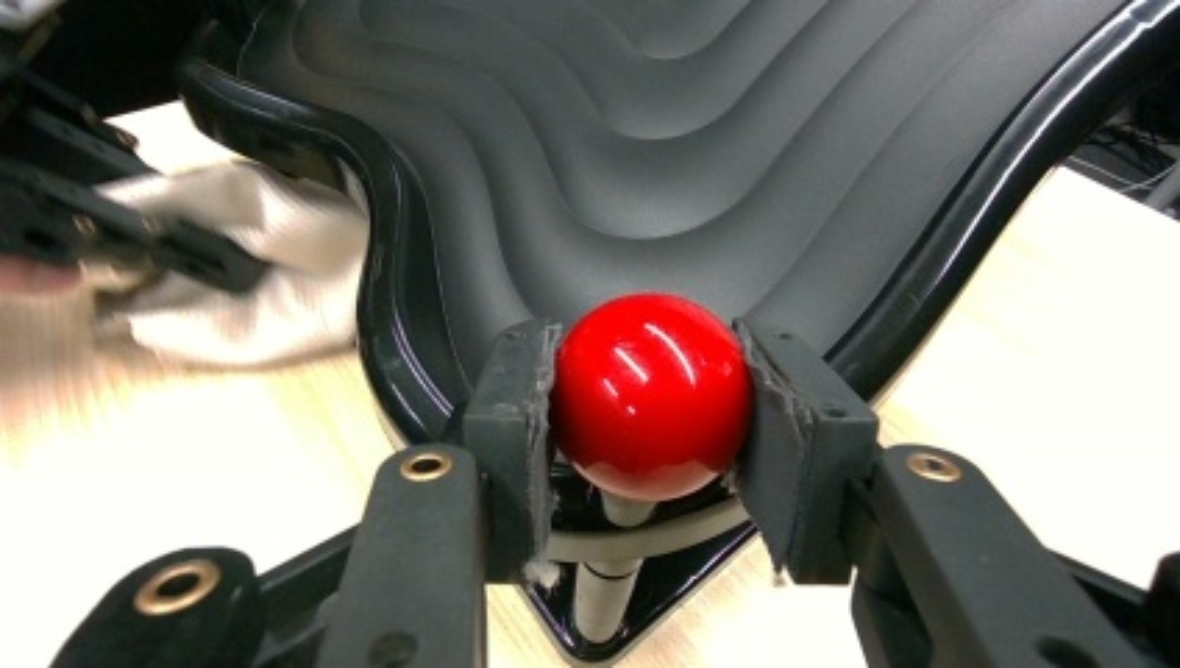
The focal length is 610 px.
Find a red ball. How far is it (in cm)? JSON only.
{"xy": [649, 393], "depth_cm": 8.7}
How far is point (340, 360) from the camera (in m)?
0.266
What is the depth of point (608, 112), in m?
0.187
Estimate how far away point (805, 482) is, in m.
0.075
